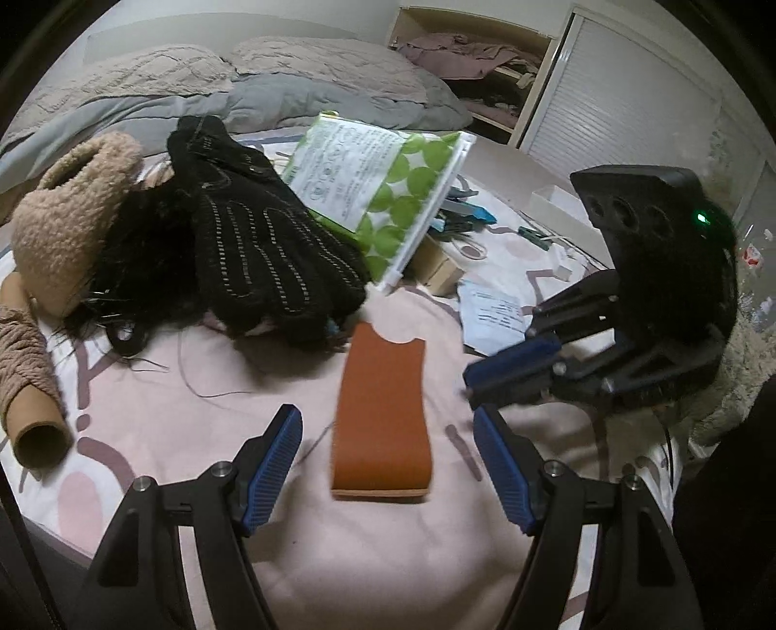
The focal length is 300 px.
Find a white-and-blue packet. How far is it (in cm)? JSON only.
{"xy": [495, 310], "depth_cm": 23.3}
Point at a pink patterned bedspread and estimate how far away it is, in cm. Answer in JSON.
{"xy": [218, 401], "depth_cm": 13.7}
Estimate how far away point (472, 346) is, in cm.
20.5
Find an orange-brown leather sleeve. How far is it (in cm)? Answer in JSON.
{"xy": [383, 411], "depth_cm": 13.7}
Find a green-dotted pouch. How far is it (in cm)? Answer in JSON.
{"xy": [383, 189], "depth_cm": 20.5}
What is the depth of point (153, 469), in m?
0.102
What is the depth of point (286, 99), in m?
0.528
